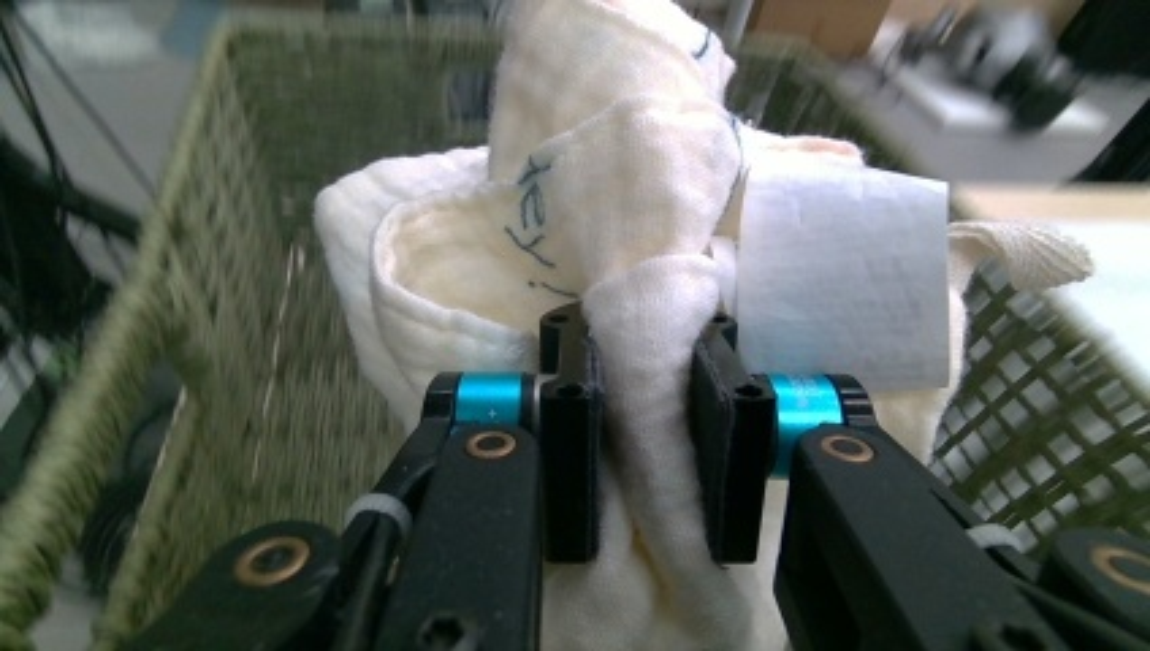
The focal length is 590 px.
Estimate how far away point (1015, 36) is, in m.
2.05
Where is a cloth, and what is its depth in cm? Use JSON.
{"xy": [473, 237], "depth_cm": 12.7}
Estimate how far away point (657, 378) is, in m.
0.09
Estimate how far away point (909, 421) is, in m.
0.10
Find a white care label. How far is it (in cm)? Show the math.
Location: (839, 305)
Endpoints: (739, 272), (945, 272)
Apparent size = 945 - 739 = 206 px
Physical size ~ 3.3 cm
Depth = focal length * physical size / apparent size = 590 * 3.3 / 206 = 9.5 cm
